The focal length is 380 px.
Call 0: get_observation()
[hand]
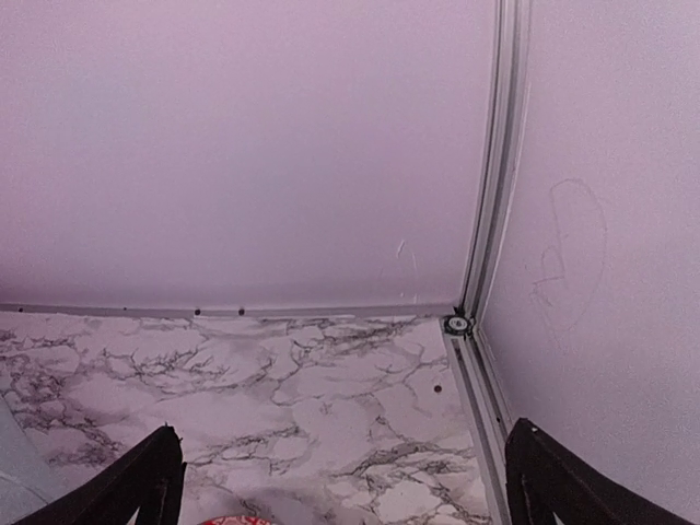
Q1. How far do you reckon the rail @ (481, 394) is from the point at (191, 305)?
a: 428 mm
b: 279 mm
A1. a

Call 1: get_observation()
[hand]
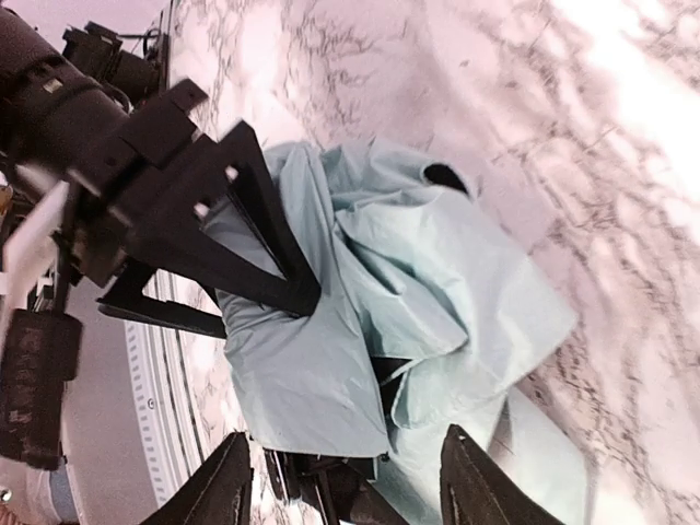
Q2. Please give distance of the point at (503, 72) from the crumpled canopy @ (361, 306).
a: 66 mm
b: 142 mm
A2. b

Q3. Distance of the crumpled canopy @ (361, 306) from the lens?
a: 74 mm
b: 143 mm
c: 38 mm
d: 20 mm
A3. b

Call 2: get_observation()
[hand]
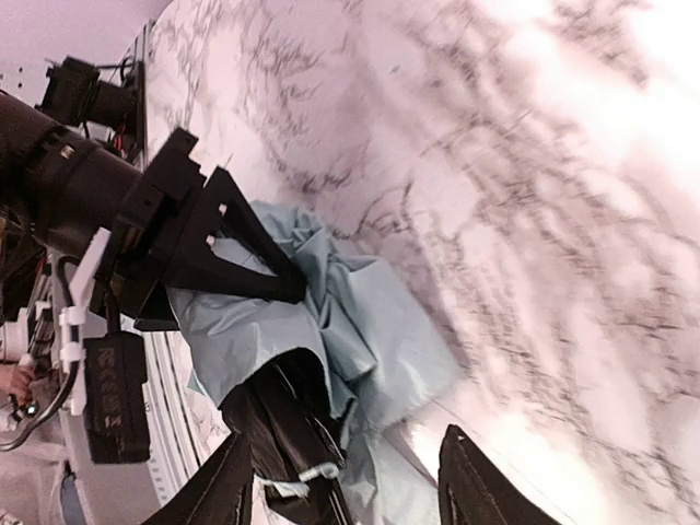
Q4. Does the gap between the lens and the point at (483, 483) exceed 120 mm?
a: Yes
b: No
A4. b

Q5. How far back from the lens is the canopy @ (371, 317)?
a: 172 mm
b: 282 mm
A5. a

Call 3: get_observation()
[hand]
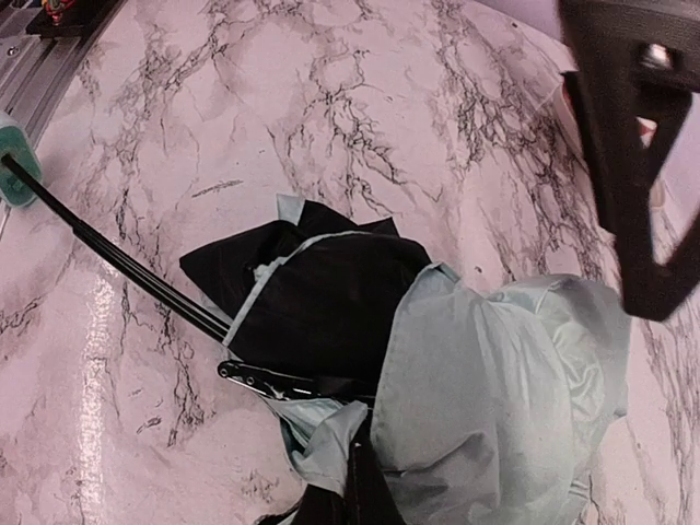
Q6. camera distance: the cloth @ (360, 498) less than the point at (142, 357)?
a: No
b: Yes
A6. b

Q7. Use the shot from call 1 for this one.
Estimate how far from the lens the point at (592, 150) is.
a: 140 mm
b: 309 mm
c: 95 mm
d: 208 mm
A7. a

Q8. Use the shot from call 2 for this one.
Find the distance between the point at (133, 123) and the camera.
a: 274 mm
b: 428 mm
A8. b

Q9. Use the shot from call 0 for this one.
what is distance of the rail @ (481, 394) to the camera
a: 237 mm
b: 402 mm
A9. b

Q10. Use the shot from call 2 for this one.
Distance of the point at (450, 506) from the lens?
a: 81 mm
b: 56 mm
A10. a

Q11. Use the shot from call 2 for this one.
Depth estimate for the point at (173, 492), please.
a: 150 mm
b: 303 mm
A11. b

